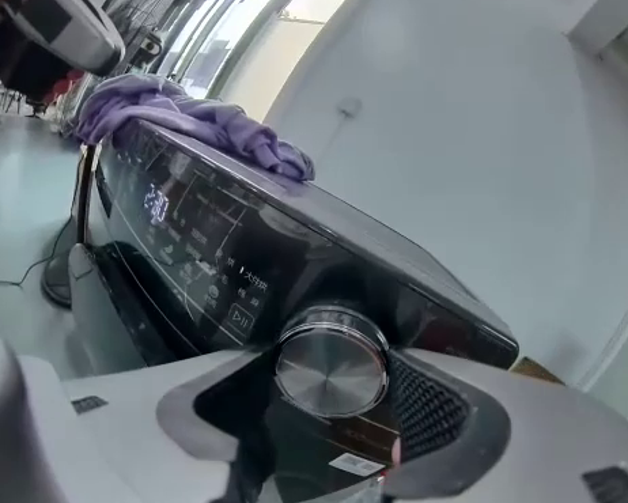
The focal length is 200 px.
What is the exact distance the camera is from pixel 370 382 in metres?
0.078

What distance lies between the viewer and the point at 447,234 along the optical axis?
687 millimetres

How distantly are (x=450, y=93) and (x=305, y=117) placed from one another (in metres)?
0.633

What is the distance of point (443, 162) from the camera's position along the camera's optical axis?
65.0 cm

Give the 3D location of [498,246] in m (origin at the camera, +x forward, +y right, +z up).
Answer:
(0.613, 0.707, 0.014)

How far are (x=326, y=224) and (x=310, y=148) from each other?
0.867 meters

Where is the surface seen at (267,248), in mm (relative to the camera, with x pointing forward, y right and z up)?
(103, -24, 2)

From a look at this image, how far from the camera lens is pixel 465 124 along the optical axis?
1.928 ft

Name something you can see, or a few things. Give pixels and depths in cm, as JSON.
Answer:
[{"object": "lit control panel", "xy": [195, 227], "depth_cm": 11.3}]

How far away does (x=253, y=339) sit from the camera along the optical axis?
0.353 feet

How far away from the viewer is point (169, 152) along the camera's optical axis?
0.390 ft

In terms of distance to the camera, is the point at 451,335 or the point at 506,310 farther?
the point at 506,310

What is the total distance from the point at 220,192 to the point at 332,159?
80.2cm

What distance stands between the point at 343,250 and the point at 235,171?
7.4 cm

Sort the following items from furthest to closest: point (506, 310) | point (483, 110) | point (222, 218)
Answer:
point (506, 310) → point (483, 110) → point (222, 218)

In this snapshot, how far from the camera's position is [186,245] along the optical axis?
115mm

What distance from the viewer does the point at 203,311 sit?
0.377ft

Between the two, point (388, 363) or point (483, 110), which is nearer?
point (388, 363)
